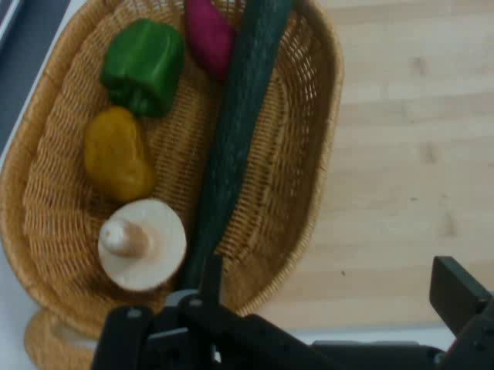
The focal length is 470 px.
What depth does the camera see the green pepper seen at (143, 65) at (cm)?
The distance from the camera to the green pepper seen at (143, 65) is 42.5 cm.
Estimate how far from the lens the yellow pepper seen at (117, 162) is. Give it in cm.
In camera coordinates, the yellow pepper seen at (117, 162) has a depth of 40.8 cm.
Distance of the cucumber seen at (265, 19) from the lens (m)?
The cucumber seen at (265, 19) is at a depth of 0.405 m.
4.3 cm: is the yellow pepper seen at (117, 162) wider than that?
yes
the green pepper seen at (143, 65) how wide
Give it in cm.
To grasp the green pepper seen at (143, 65), the gripper must open about 7.0 cm.
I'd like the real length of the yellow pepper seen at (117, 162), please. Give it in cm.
Measured along its longest side, the yellow pepper seen at (117, 162) is about 8.6 cm.
